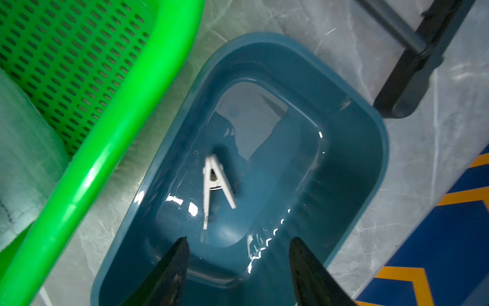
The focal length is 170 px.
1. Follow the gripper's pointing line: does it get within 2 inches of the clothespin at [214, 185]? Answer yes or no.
yes
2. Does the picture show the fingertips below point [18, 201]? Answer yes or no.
yes
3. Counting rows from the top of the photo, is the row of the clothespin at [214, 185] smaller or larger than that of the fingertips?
smaller
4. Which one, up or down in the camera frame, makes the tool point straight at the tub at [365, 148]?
up
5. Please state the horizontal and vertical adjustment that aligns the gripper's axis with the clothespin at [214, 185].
left: 1.1 inches; down: 0.9 inches
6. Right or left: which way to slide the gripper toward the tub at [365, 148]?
right
